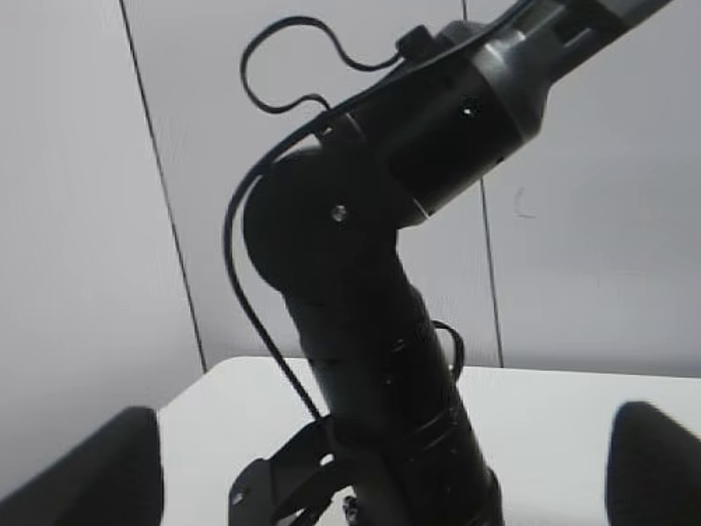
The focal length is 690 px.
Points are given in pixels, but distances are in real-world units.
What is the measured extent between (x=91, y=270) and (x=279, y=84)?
0.28 m

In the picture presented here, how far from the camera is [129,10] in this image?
765 millimetres

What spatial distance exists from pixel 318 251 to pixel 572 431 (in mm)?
398

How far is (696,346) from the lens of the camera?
64.3 centimetres

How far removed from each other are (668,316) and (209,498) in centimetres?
44.3

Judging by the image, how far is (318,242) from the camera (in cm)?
26.9

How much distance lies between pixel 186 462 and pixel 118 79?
1.372 ft

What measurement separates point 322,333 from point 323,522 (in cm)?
28.0

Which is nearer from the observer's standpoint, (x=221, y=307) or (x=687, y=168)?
(x=687, y=168)

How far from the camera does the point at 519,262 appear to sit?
0.68 meters

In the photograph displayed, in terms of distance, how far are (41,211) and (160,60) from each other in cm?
21.6

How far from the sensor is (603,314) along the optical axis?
66.9cm

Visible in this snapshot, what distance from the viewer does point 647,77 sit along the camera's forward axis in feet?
1.91

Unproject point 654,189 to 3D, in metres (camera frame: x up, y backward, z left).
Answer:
(0.066, -0.612, -0.272)

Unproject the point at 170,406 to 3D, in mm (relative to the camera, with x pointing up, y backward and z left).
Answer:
(-152, -742, 191)

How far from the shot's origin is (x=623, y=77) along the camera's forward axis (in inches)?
23.22

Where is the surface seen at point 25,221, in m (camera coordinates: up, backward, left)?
(0.039, -0.667, 0.308)

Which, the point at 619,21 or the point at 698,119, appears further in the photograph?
the point at 698,119

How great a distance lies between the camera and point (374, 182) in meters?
0.27

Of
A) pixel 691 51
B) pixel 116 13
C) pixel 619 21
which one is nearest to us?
pixel 619 21

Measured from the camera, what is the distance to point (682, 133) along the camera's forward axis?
0.59m

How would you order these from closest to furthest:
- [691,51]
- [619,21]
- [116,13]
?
[619,21] < [691,51] < [116,13]

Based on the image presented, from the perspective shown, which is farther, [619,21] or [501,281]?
[501,281]
